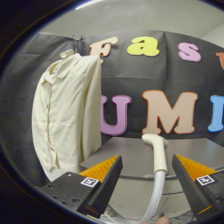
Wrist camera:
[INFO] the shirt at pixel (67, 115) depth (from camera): 31 cm.
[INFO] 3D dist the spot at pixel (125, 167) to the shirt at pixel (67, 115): 24 cm.
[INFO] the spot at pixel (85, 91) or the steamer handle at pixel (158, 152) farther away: The spot at pixel (85, 91).
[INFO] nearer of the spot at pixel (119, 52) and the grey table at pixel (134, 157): The grey table at pixel (134, 157).
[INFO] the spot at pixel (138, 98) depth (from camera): 61 cm.
